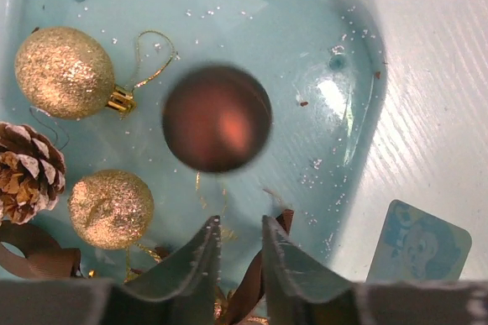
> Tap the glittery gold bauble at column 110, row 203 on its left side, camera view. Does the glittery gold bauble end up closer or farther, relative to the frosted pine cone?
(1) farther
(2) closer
1
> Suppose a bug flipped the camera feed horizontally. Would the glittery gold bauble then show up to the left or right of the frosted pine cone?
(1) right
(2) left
2
